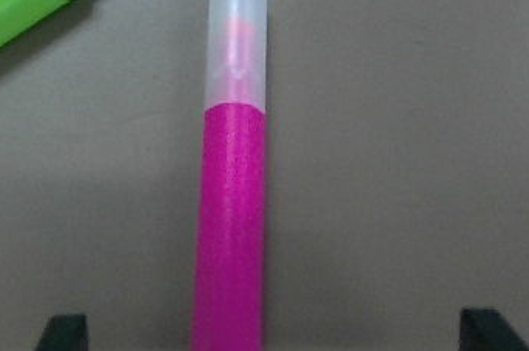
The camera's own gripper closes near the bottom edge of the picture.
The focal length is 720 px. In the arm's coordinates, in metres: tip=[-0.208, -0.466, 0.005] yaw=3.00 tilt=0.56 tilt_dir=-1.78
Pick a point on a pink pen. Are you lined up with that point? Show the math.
Pink pen: pixel (225, 327)
Where the gripper would land: (267, 342)
Offset right in the picture ~ -0.009 m
Offset up in the picture ~ 0.003 m
Picture right, in the arm's axes = (cos(yaw), sin(yaw)) = (cos(3.00), sin(3.00)) = (-0.990, 0.141)
Picture up, in the arm's axes = (-sin(yaw), cos(yaw)) = (-0.141, -0.990)
Move = offset right * picture right + offset up * picture up = -0.009 * (-0.990, 0.141) + 0.003 * (-0.141, -0.990) = (0.008, -0.004) m
New position = tip + move = (-0.208, -0.466) + (0.008, -0.004) = (-0.200, -0.470) m
Distance to move = sqrt(0.008**2 + (-0.004)**2) = 0.009 m
Lined up (within 0.02 m)? 0.009 < 0.02, so yes
